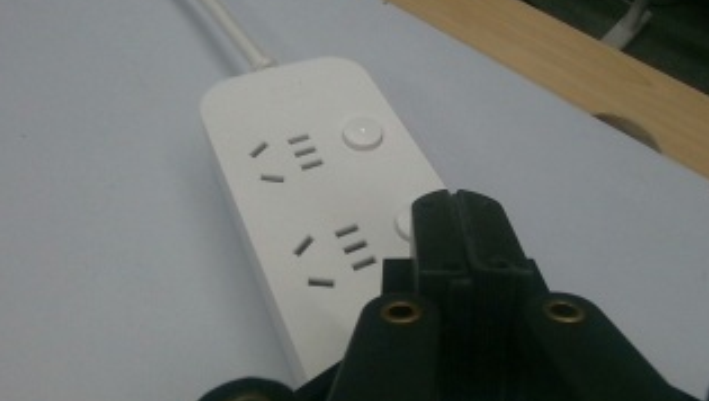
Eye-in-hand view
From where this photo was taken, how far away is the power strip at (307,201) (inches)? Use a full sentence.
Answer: The power strip at (307,201) appears at a camera distance of 6.3 in.
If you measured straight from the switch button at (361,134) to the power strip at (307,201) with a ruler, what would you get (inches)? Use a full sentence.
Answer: The distance of the switch button at (361,134) from the power strip at (307,201) is about 1.3 in.
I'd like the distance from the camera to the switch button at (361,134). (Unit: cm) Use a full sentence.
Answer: In this image, the depth of the switch button at (361,134) is roughly 17.6 cm.
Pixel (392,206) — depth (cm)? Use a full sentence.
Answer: Seen from the camera, pixel (392,206) lies at a depth of 16.0 cm.
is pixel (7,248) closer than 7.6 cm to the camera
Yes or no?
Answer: No
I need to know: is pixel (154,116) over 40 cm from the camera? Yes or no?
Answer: No
